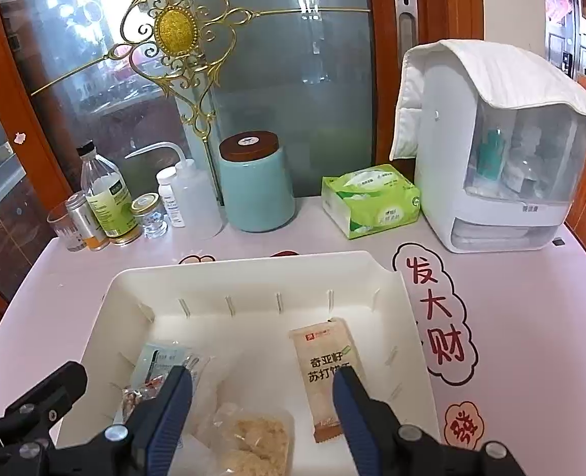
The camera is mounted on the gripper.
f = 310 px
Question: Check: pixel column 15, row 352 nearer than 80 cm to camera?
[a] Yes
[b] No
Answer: a

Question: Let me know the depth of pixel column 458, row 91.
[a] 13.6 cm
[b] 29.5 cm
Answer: b

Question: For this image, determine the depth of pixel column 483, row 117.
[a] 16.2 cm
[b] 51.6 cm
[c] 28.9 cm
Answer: c

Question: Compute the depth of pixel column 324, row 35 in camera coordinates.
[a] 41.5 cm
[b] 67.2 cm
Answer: a

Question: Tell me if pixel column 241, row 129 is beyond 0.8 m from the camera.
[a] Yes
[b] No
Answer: b

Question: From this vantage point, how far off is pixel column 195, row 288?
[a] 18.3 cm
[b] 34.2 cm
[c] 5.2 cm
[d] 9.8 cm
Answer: b

